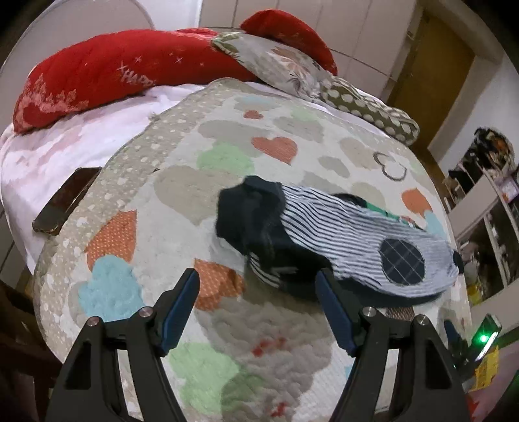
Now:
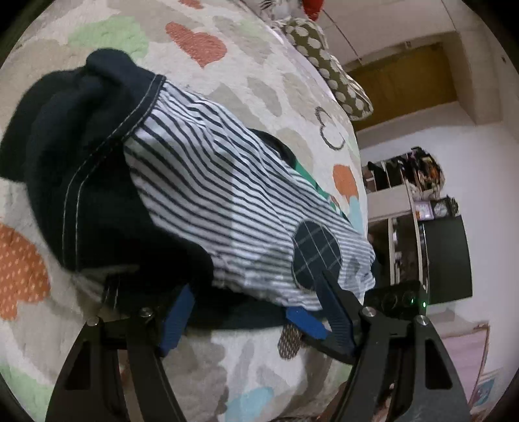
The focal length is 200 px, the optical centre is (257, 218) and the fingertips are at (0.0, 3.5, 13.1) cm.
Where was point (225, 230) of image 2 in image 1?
[335, 251]
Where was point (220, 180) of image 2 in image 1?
[325, 227]
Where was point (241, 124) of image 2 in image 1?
[326, 194]
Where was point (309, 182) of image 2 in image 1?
[380, 213]
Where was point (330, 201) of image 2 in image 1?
[401, 220]
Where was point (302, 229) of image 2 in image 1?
[385, 244]
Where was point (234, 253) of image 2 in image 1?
[343, 263]
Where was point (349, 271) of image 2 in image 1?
[433, 267]
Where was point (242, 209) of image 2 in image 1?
[341, 239]
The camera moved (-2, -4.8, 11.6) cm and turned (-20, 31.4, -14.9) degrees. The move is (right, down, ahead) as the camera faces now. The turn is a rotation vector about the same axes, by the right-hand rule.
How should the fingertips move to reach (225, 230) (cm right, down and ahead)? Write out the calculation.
Match in image 1: (335, 251)
Lens distortion: too large to triangulate
Estimated depth: about 13.6 cm
Right of the camera = (x - centre x) * depth / focal length = (225 - 257) * 13.6 / 200 = -2.2 cm
Down from the camera = (y - centre y) * depth / focal length = (230 - 218) * 13.6 / 200 = 0.8 cm
Offset = (right, down, depth) - fingertips = (-2.2, 0.8, 13.6) - (0.0, 3.5, 13.1) = (-2.2, -2.7, 0.5) cm
Is that point where the fingertips would close? no
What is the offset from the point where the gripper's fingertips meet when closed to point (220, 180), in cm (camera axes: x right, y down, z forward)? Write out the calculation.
Match in image 1: (325, 227)
Lens distortion: too large to triangulate
Estimated depth: about 13.5 cm
Right of the camera = (x - centre x) * depth / focal length = (220 - 257) * 13.5 / 200 = -2.5 cm
Down from the camera = (y - centre y) * depth / focal length = (180 - 218) * 13.5 / 200 = -2.6 cm
Offset = (right, down, depth) - fingertips = (-2.5, -2.6, 13.5) - (0.0, 3.5, 13.1) = (-2.5, -6.1, 0.4) cm
Is that point where the fingertips would close? no
